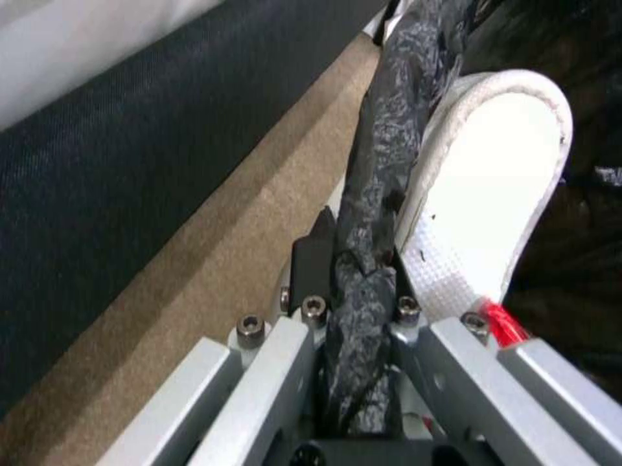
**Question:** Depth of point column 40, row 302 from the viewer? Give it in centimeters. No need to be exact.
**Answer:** 17 cm or so.

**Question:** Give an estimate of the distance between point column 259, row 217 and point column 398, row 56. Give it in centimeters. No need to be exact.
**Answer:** 42 cm

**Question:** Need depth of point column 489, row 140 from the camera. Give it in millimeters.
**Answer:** Looks like 163 mm.

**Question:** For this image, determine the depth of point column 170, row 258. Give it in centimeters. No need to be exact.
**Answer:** The depth is 43 cm.

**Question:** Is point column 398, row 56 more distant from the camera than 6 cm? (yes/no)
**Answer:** Yes.

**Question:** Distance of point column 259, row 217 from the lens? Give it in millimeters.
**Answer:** About 516 mm from the camera.

